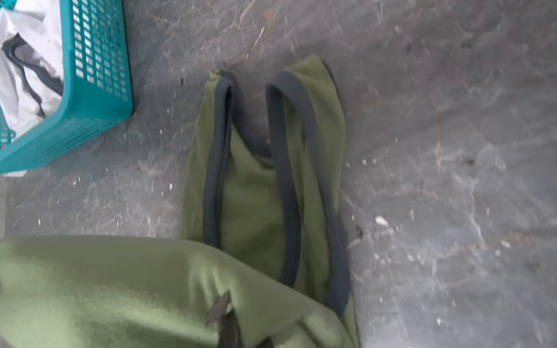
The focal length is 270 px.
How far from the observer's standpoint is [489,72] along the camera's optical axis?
207mm

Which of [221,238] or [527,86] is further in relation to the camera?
[221,238]

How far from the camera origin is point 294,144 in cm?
25.6

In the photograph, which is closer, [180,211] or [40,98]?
[180,211]

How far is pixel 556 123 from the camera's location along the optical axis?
19.3 cm

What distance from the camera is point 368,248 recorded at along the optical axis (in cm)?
23.0

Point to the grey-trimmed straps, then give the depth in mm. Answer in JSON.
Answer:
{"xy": [279, 165], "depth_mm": 255}

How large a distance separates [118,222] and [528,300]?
41.5 cm

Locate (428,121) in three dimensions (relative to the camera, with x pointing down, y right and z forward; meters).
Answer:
(-0.038, 0.113, 0.219)

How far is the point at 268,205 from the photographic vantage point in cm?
26.6

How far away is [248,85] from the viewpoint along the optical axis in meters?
0.28

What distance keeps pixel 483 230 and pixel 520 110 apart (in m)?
0.08

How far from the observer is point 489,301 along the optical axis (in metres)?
0.20

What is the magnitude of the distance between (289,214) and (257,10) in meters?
0.20

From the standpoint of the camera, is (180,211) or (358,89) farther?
(180,211)

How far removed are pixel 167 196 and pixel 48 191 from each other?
0.949ft

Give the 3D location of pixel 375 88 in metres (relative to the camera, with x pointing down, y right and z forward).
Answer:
(-0.067, 0.080, 0.235)

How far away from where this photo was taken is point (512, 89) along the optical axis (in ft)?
0.66
